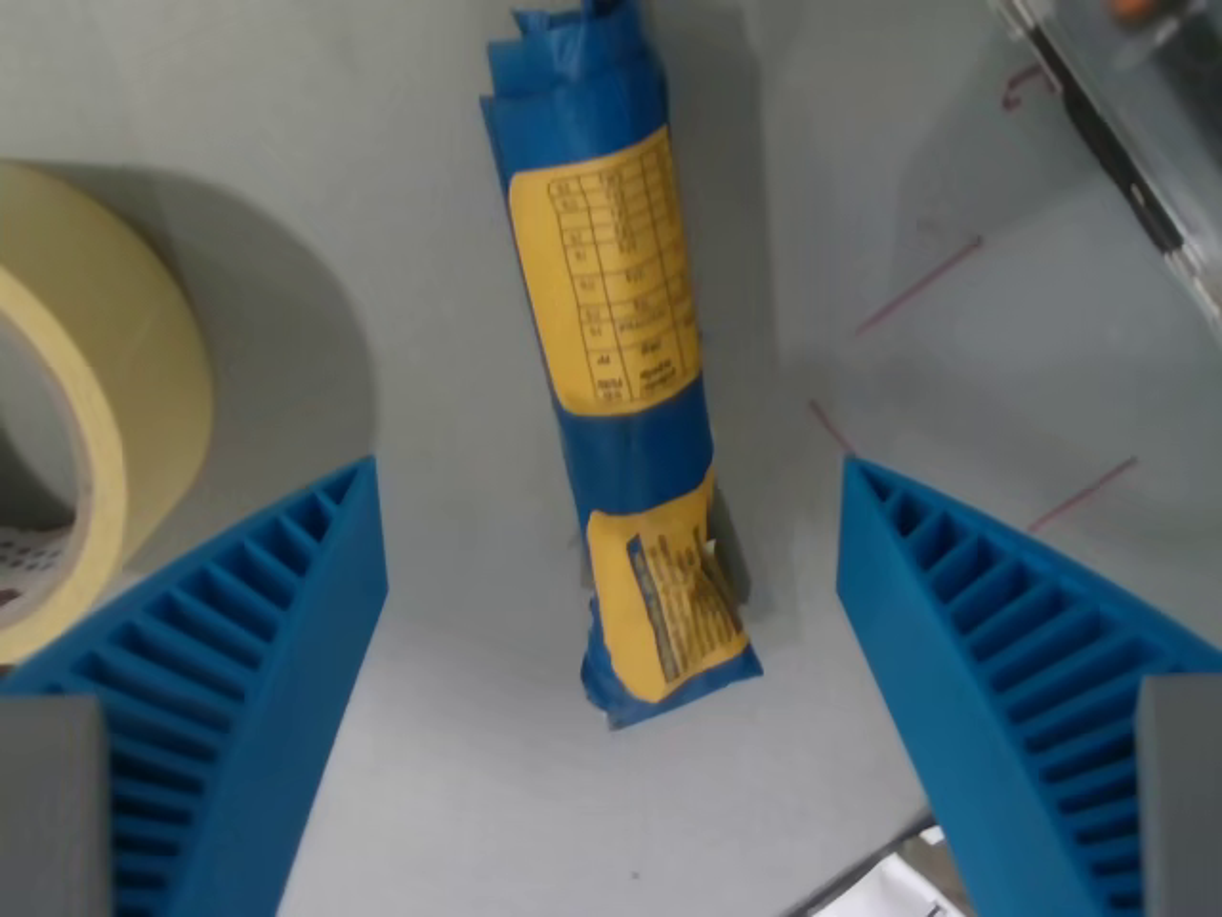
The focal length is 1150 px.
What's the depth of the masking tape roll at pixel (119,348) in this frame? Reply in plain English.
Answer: By my estimate, the masking tape roll at pixel (119,348) is 21.8 centimetres from the camera.
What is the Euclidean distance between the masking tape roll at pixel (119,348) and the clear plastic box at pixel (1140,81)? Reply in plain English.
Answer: The direct distance between the masking tape roll at pixel (119,348) and the clear plastic box at pixel (1140,81) works out to 19.8 centimetres.
